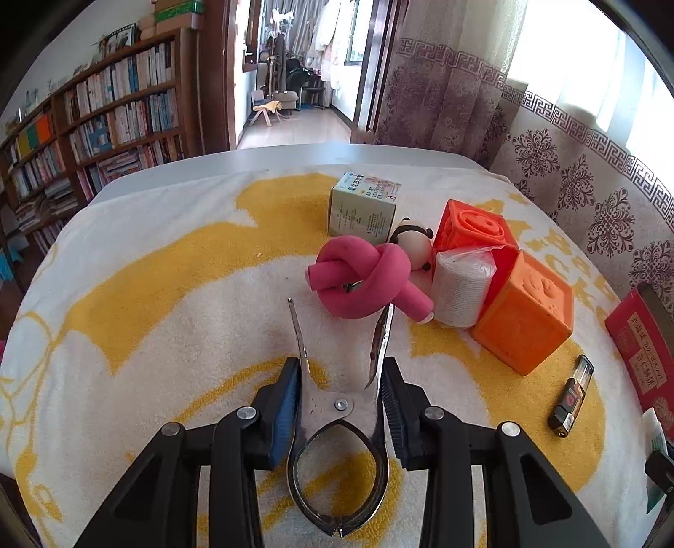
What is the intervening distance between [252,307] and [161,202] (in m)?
0.213

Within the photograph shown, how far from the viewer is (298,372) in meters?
0.112

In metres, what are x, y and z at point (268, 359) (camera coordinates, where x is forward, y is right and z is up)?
(0.136, -0.040, -0.035)

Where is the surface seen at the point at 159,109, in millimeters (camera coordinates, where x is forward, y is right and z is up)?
(734, -838, 862)

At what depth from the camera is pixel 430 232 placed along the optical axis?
0.211 metres

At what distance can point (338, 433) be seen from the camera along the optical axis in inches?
4.48

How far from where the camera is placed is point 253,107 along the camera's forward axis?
8.219ft

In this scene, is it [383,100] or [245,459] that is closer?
[245,459]

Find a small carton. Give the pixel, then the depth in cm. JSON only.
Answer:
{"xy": [364, 207], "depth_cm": 18.8}

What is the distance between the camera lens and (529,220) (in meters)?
0.308

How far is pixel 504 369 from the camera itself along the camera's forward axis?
14.5 centimetres

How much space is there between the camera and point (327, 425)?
0.323 feet

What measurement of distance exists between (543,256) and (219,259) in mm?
352

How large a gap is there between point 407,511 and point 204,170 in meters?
0.429

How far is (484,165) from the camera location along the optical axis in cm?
56.1

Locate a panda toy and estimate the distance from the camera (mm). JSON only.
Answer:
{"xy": [415, 244], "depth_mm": 186}

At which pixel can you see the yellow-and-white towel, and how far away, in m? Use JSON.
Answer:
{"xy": [147, 295], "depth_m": 0.153}

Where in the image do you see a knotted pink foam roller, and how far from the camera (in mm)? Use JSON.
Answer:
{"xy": [366, 282], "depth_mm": 127}

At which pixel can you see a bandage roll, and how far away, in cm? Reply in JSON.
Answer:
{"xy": [461, 287], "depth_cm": 13.9}

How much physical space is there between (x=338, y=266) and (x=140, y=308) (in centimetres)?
14.4

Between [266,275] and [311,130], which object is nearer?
[266,275]

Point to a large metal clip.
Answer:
(337, 426)
